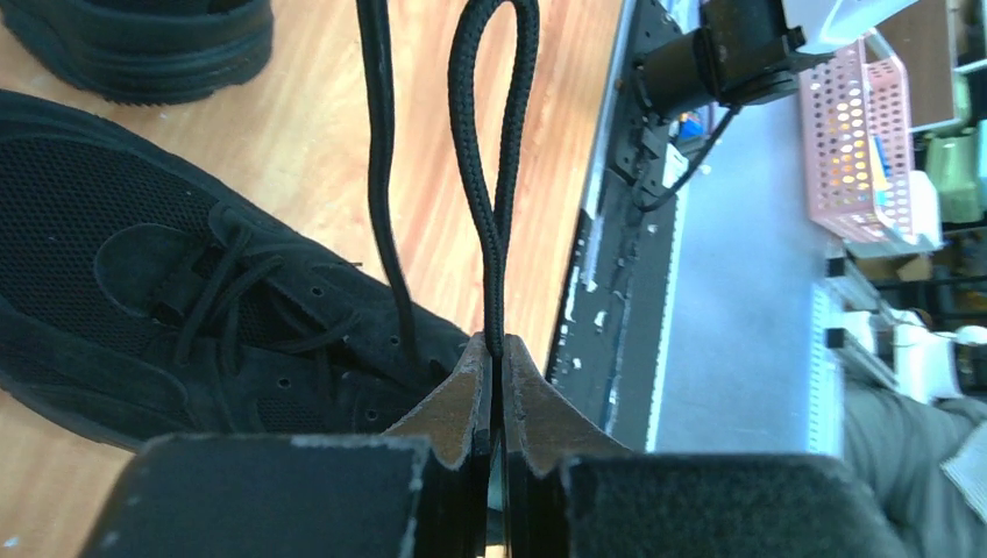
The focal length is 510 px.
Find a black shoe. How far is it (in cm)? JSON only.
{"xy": [190, 322], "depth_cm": 15.5}
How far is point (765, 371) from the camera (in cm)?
57.3
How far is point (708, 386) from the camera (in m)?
0.488
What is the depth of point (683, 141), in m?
0.502
